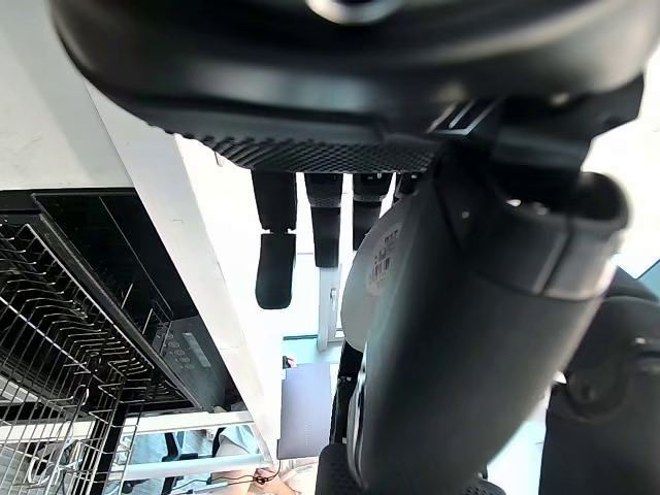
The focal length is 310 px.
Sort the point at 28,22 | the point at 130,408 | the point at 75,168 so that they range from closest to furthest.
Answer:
the point at 28,22
the point at 75,168
the point at 130,408

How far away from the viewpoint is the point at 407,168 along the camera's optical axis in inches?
3.37

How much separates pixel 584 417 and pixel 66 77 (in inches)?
13.39

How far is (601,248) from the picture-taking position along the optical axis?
0.041m

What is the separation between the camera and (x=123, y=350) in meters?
0.497

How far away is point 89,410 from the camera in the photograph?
584 mm

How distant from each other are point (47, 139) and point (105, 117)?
0.257 ft

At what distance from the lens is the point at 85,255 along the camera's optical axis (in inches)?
12.16

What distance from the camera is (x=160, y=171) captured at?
213mm

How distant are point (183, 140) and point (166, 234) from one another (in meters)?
0.081

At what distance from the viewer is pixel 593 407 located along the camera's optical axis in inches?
5.31

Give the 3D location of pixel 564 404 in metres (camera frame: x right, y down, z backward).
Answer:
(0.105, 0.068, -0.146)

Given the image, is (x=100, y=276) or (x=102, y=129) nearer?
(x=102, y=129)

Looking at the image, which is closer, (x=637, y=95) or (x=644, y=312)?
(x=637, y=95)

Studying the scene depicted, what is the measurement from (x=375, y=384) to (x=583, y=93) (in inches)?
2.38

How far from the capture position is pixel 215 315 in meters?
0.347

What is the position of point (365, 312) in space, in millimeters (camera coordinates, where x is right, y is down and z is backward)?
(8, 19, -110)

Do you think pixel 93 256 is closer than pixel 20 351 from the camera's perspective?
Yes

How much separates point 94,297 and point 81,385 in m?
0.309

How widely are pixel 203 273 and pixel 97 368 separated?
0.407 metres

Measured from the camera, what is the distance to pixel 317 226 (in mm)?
157

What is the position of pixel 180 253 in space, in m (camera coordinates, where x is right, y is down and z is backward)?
(-0.143, -0.007, -0.270)

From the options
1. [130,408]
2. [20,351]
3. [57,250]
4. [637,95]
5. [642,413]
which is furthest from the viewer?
[130,408]
